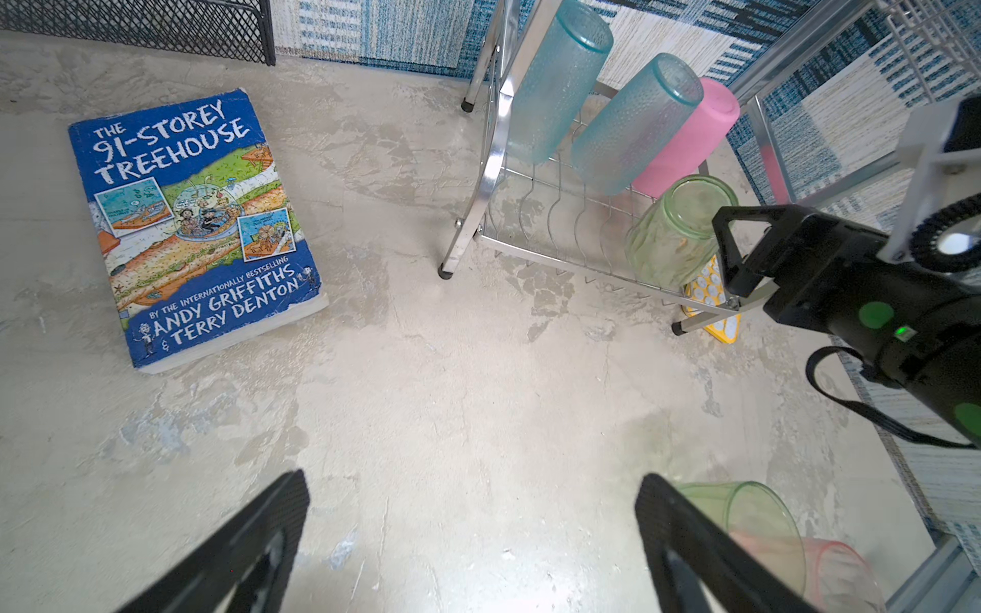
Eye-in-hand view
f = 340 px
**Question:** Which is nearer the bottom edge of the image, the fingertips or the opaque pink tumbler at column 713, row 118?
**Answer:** the fingertips

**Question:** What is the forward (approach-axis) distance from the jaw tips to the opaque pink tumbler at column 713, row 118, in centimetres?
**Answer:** 31.2 cm

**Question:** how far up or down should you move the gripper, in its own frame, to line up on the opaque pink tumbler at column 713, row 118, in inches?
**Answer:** 3.3 in up

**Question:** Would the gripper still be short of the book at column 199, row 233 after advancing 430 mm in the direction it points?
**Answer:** no

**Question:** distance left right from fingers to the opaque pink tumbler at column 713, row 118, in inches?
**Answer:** 9.7 in right

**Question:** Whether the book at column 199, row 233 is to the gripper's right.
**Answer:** no

